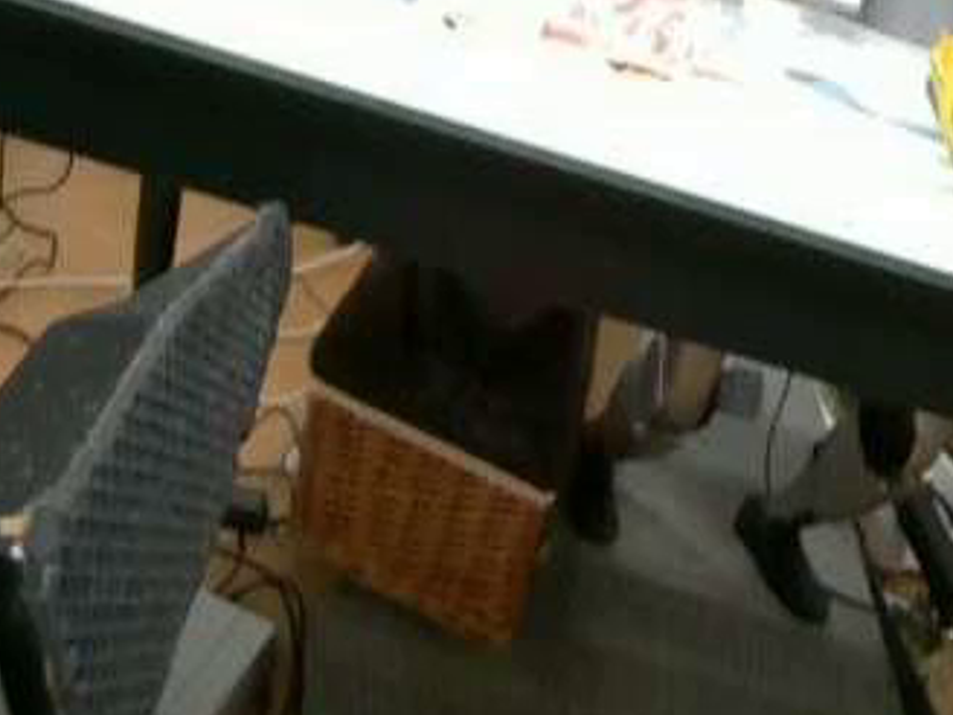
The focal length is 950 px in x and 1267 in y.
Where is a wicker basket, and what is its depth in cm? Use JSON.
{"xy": [425, 524], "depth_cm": 112.7}
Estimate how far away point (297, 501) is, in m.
1.141
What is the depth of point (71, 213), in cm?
201.6
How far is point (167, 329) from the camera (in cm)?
9.0
